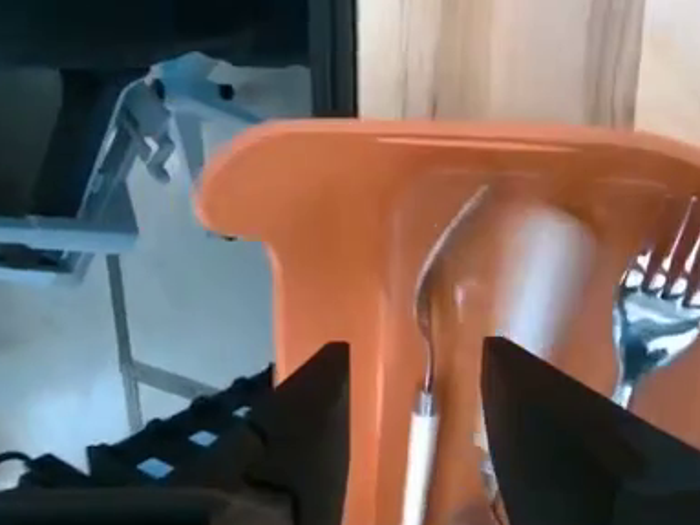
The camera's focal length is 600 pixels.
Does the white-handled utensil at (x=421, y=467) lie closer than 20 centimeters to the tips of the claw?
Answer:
Yes
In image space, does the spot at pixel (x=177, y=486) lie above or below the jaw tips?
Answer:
Below
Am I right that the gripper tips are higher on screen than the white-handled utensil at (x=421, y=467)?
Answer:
Yes
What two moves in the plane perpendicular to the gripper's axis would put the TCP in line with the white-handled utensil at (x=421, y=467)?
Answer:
Right: 1.2 centimeters and down: 9.0 centimeters
